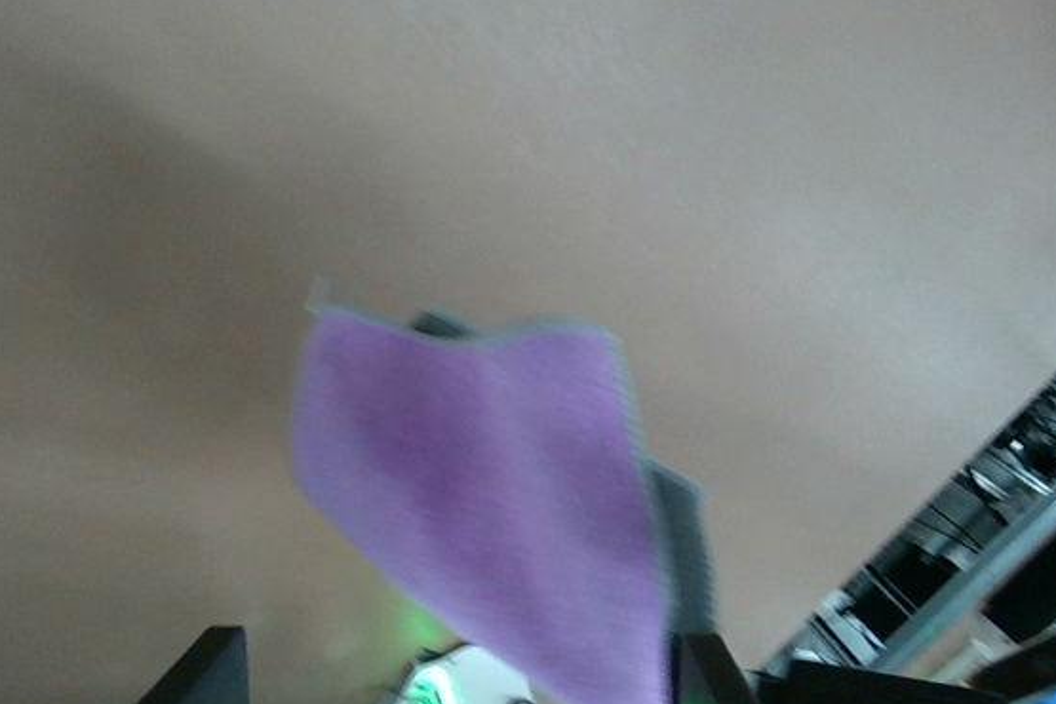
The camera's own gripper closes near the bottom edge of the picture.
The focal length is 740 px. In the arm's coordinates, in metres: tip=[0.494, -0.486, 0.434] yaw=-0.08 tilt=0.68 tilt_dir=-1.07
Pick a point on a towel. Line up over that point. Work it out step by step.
Towel: at (478, 461)
Going straight down, the gripper lands at: (366, 451)
Gap right in the picture: about 0.025 m
Gap up in the picture: about 0.011 m
Picture right, in the arm's axes = (cos(yaw), sin(yaw)) = (cos(-0.08), sin(-0.08)) = (0.997, -0.080)
Picture up, in the arm's axes = (-sin(yaw), cos(yaw)) = (0.080, 0.997)
Move = gap right * picture right + gap up * picture up = 0.025 * (0.997, -0.080) + 0.011 * (0.080, 0.997) = (0.026, 0.009) m
New position = tip + move = (0.494, -0.486) + (0.026, 0.009) = (0.520, -0.477) m
Length of the move = sqrt(0.026^2 + 0.009^2) = 0.028 m
Lined up already (within 0.02 m)? 0.028 >= 0.02, so no
